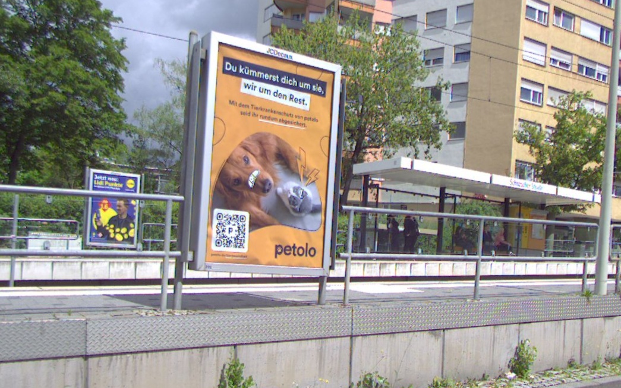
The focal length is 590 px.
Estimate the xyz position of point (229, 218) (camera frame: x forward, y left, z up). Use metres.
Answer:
(4.84, 0.68, -0.19)

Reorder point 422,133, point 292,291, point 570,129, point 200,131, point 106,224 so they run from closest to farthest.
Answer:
point 200,131
point 292,291
point 106,224
point 570,129
point 422,133

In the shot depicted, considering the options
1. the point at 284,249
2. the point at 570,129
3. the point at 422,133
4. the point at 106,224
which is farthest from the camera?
the point at 422,133

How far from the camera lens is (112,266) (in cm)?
1275

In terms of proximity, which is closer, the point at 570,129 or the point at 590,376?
the point at 590,376

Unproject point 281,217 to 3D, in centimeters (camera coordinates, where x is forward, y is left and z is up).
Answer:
(511, 26, -20)

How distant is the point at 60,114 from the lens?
27.9 metres

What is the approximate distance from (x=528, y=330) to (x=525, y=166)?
128 feet

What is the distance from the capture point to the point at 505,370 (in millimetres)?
6455

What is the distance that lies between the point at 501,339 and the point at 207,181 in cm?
388

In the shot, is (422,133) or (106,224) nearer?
(106,224)

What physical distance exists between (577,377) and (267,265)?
3.89 m

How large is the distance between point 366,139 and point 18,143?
20.9 meters

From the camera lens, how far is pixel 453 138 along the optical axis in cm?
4415

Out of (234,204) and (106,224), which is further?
(106,224)

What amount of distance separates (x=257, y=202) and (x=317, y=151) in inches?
29.7

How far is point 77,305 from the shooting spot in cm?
453

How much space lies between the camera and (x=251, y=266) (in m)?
4.92

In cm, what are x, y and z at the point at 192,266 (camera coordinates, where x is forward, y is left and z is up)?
(455, 94, -55)

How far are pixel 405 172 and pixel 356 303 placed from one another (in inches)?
577

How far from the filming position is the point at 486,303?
6.40m

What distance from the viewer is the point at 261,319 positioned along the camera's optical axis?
4891 mm

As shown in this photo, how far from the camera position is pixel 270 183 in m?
5.09
